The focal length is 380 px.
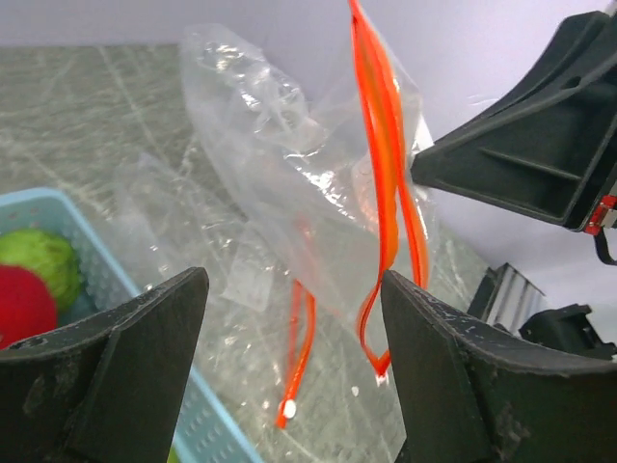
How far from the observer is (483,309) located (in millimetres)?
617

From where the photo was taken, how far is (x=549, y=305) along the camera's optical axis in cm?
71.5

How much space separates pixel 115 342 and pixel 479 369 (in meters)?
0.079

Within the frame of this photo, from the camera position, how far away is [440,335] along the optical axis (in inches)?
3.43

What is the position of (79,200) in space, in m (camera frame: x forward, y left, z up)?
(0.407, 0.248, 0.037)

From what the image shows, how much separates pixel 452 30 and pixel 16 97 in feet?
2.152

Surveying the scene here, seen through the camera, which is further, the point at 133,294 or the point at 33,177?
the point at 33,177

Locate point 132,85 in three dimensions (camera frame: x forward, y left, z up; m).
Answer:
(0.572, 0.268, 0.227)

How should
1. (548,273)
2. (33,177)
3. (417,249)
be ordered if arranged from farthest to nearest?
(548,273) → (33,177) → (417,249)

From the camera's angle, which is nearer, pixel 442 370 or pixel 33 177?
pixel 442 370

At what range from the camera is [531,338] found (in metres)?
0.445

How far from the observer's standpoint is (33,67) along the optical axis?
50.1 cm

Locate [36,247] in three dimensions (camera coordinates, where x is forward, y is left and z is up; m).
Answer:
(0.281, 0.204, -0.010)

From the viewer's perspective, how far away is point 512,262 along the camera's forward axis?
0.737 meters

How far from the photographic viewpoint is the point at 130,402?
3.74 inches

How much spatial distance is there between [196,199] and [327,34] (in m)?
0.499

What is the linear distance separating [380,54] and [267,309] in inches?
12.73

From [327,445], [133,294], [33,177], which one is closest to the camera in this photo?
[133,294]

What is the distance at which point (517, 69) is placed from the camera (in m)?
0.610

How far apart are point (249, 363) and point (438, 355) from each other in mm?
319

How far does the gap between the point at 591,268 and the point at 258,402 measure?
0.637 metres

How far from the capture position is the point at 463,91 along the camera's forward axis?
2.186 ft

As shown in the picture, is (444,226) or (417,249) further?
(444,226)
